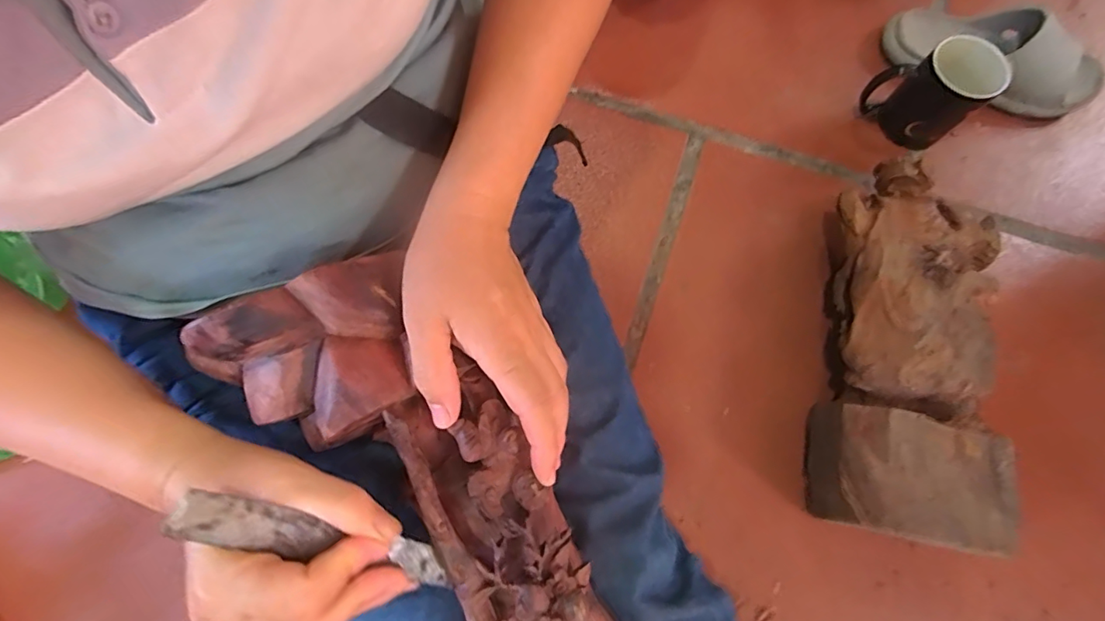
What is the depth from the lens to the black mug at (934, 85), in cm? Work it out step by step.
Opposite edges: (880, 129), (993, 44)
Physical size across the line of sight: about 16.4 cm
Size in pixels = sqrt((993 - 880)^2 + (129 - 44)^2) = 141 px
Focal length: about 510 px
Distance = focal length * physical size / size in pixels = 510 * 16.4 / 141 = 59.3 cm
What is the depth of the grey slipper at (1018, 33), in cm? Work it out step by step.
Opposite edges: (902, 11), (1098, 94)
Physical size across the line of sight: about 26.3 cm
Size in pixels = sqrt((1098 - 902)^2 + (94 - 11)^2) = 213 px
Distance = focal length * physical size / size in pixels = 510 * 26.3 / 213 = 63.0 cm
